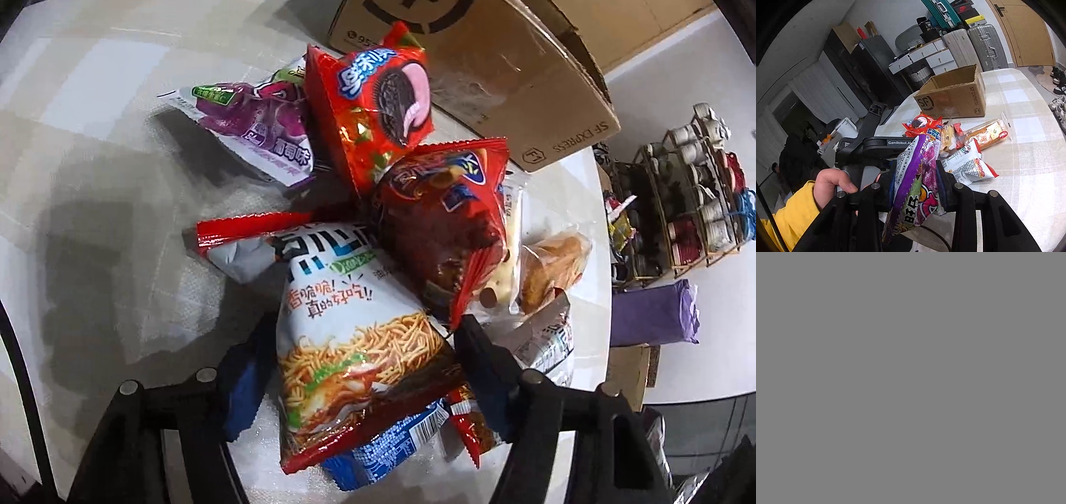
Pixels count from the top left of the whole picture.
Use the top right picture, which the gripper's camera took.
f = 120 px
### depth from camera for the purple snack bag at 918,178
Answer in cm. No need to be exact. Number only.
9

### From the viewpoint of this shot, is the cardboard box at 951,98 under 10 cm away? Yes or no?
no

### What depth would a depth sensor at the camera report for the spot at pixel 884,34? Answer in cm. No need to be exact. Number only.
155

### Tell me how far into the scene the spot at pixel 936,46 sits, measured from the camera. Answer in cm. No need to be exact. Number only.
118

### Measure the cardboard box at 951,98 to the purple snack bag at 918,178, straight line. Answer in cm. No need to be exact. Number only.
25

